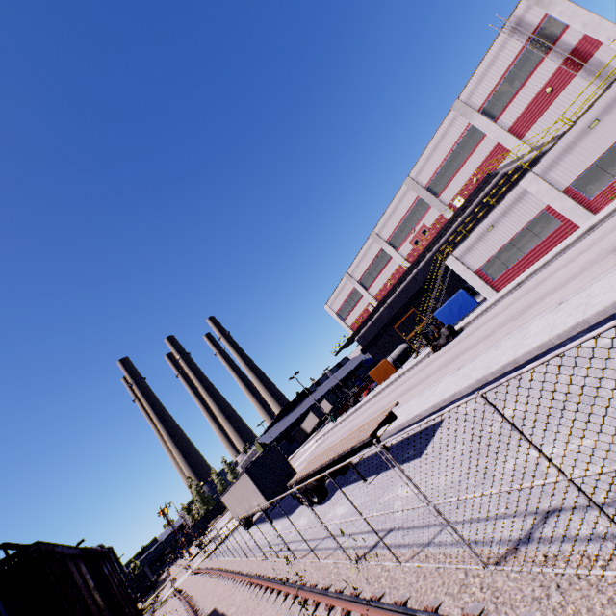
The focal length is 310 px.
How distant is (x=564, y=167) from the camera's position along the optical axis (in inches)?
794

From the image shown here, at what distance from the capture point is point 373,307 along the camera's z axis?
45.8 meters

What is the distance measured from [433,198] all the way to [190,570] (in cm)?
4994

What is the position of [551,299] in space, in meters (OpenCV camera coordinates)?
(10.26, -0.34, 12.95)

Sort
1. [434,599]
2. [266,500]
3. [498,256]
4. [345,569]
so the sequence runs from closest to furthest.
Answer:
[434,599]
[345,569]
[266,500]
[498,256]

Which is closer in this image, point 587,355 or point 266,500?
point 587,355

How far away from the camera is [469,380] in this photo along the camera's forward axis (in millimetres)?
11609

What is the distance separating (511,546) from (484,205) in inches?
1321

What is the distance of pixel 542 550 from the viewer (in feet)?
12.7

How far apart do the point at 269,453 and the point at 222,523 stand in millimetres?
54846

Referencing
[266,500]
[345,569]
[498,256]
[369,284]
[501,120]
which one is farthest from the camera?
[369,284]

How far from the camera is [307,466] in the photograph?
17906 mm

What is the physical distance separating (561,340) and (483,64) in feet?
97.5

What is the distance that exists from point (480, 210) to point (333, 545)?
32695 millimetres

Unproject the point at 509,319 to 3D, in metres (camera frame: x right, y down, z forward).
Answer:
(10.48, 0.57, 16.00)

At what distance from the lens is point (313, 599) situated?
7.03 meters

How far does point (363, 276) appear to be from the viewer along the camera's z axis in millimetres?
44812

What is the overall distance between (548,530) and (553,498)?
1.96ft

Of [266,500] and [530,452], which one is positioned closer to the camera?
[530,452]

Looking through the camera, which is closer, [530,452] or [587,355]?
[530,452]

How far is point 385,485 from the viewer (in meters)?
10.8

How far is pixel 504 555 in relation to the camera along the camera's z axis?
420 cm

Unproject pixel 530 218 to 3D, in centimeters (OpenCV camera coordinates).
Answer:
(1623, -649, 2244)
